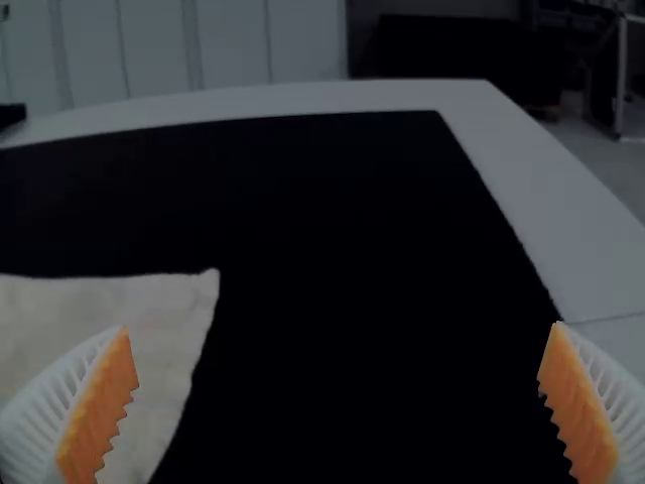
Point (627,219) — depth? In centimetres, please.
Its depth is about 57.5 centimetres.

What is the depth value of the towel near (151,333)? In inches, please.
I'd estimate 16.0 inches.

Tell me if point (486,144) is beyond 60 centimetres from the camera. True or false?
True.

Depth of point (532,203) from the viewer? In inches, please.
About 24.0 inches from the camera.

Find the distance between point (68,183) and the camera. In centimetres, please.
Depth: 68.1 centimetres.

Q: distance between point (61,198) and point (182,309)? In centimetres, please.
Around 32.7 centimetres.

